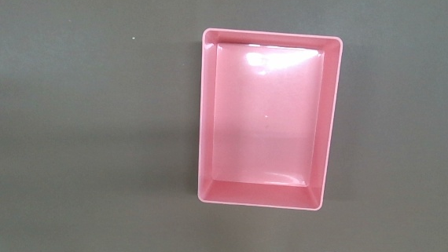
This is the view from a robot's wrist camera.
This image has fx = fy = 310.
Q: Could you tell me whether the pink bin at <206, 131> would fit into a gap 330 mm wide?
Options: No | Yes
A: Yes
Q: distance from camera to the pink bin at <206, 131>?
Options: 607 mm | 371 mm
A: 607 mm
